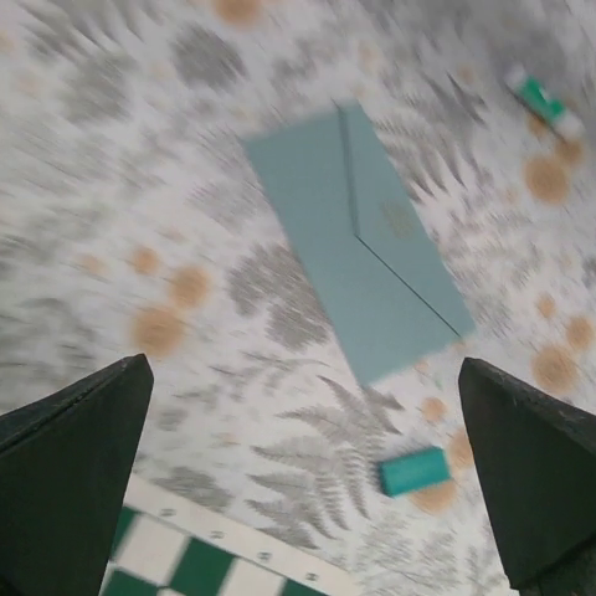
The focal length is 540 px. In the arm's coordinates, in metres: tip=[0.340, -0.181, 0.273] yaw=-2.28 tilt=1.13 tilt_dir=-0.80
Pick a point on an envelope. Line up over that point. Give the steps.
Envelope: pixel (361, 245)
Where the gripper would land: (241, 414)
Error right in the picture ≈ 0.093 m
Error up in the picture ≈ 0.135 m
Picture right, in the arm's axes = (cos(yaw), sin(yaw)) = (cos(-2.28), sin(-2.28)) = (-0.651, -0.759)
Picture up, in the arm's axes = (-sin(yaw), cos(yaw)) = (0.759, -0.651)
Move = error right × picture right + error up × picture up = 0.093 × (-0.651, -0.759) + 0.135 × (0.759, -0.651) = (0.042, -0.158) m
New position = tip + move = (0.340, -0.181) + (0.042, -0.158) = (0.382, -0.339) m
Length of the move = √(0.042² + (-0.158)²) = 0.163 m
Lined up before the move (within 0.02 m)? 0.163 ≥ 0.02, so no
